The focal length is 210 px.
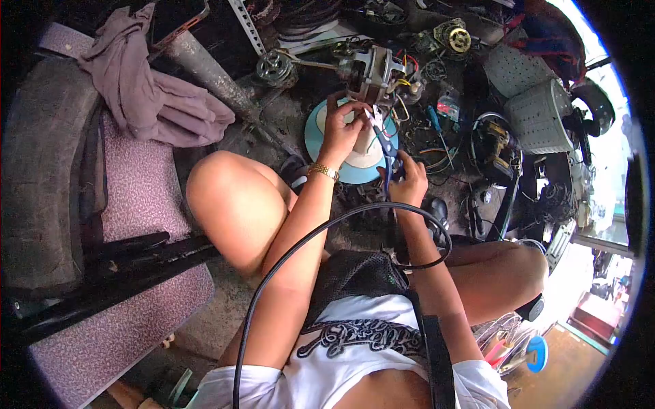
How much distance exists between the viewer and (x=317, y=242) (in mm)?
322

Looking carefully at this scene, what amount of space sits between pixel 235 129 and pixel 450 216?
0.860m

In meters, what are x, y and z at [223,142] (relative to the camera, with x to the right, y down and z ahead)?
(-0.355, -0.232, 0.697)

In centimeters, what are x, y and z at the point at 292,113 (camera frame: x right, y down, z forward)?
(-10.0, -32.8, 70.5)

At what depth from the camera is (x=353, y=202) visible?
26.11 inches

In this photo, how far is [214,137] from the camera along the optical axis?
45.1cm

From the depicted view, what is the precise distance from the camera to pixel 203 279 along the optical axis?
365 millimetres

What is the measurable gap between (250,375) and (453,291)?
33.3 cm

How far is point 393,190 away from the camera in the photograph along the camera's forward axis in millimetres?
403

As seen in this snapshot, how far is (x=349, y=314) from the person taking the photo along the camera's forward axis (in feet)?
0.969

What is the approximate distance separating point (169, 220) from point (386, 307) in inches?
16.57

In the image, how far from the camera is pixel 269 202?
1.046 feet

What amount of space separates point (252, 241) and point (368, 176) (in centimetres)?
45.3

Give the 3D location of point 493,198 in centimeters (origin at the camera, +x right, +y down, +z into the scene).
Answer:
(73.2, -2.6, 66.3)

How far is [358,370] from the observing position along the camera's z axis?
0.173 m

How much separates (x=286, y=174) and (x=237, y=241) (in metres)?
0.439

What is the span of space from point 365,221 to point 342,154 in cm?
38.3

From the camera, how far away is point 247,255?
0.296 metres
